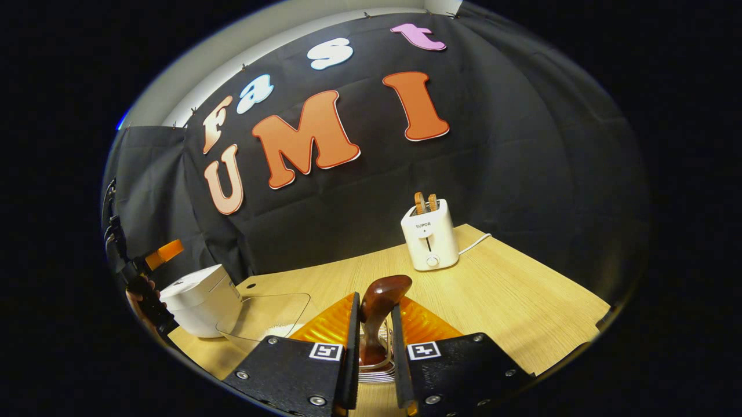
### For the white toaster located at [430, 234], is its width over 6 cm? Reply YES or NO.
YES.

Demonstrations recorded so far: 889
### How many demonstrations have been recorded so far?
So far, 889 demonstrations have been recorded.

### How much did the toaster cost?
I can't tell the toaster's price from the photo.

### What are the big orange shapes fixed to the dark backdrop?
They are large cut-out letters, such as an M and an I.

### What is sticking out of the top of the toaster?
Slices of bread.

